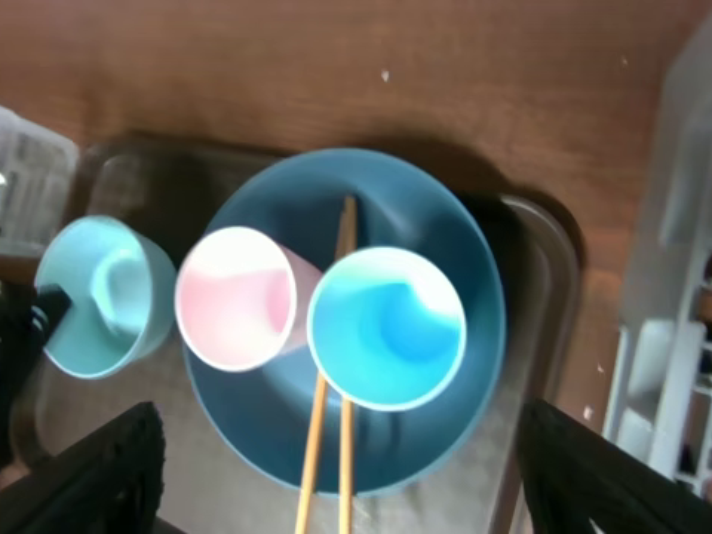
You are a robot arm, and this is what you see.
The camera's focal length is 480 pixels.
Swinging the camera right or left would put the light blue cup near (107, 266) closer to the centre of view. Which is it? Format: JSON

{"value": "left"}

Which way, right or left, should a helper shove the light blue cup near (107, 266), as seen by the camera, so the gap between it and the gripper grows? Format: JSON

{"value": "left"}

